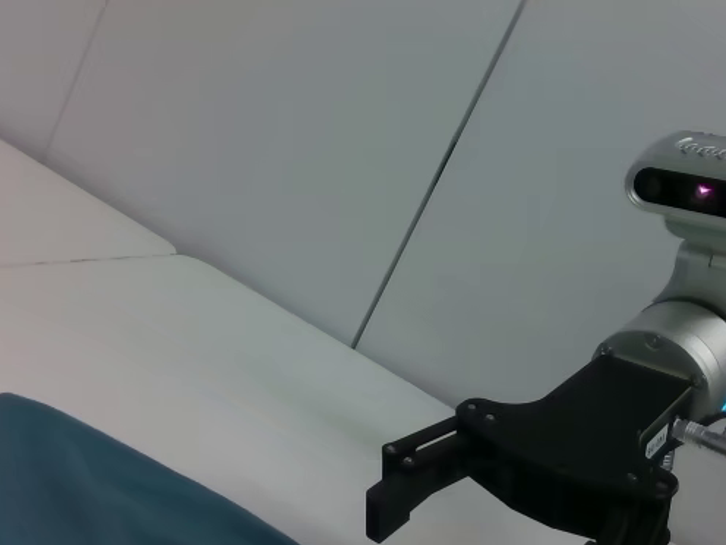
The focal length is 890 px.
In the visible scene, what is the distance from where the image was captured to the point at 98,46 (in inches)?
36.13

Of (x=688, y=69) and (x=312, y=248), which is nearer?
(x=688, y=69)

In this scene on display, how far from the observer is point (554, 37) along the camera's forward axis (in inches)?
30.33

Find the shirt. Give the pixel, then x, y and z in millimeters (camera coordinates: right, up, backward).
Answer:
(66, 531), at (-123, -108, -376)

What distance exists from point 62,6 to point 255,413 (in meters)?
0.547

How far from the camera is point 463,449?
346 millimetres

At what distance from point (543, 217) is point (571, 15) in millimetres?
174

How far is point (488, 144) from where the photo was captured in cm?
79.6

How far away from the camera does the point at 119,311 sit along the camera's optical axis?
65.1cm

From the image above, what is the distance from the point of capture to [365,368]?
2.638 ft

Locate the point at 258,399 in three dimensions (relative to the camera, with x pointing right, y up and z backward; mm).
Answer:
(-73, -88, -621)

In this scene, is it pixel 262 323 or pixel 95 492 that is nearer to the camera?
pixel 95 492

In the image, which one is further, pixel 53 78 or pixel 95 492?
pixel 53 78

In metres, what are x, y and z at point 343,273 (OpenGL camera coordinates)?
(-0.019, -0.001, -0.849)

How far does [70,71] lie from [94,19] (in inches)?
2.28

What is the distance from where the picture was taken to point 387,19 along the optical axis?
2.678 feet

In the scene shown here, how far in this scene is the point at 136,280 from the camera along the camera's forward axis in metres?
0.733

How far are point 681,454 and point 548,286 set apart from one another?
183 millimetres
